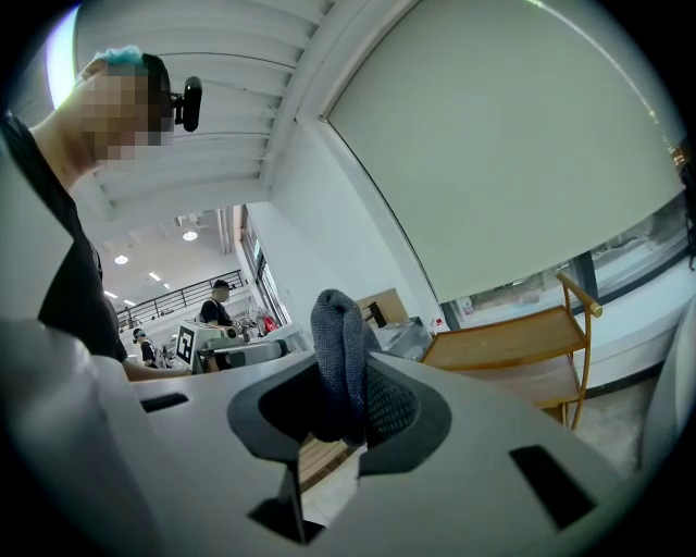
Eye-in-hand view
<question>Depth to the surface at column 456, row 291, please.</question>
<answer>902 mm.</answer>
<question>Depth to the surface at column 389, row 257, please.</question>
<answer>955 mm.</answer>
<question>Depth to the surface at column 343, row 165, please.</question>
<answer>1027 mm.</answer>
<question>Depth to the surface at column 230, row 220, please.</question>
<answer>5059 mm.</answer>
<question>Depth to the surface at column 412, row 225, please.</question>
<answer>1009 mm.</answer>
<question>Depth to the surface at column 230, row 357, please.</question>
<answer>182 mm.</answer>
